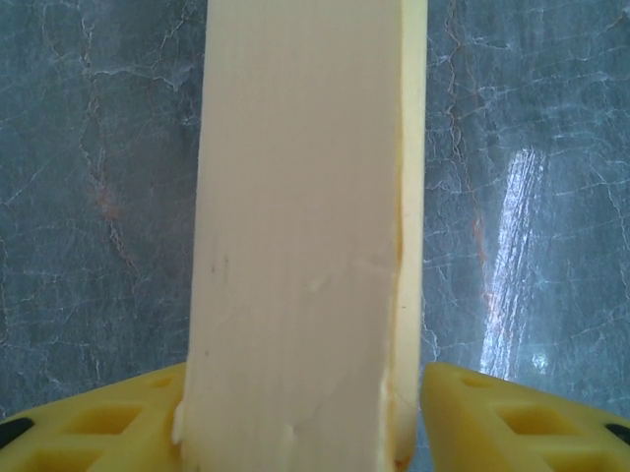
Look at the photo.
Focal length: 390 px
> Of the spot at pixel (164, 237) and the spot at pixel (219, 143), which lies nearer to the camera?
the spot at pixel (219, 143)
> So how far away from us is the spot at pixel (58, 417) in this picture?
around 0.07 m
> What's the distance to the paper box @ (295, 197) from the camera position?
around 0.07 m
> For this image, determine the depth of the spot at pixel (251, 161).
around 0.07 m
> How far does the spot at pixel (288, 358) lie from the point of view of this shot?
around 0.06 m
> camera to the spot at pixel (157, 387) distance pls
around 0.08 m
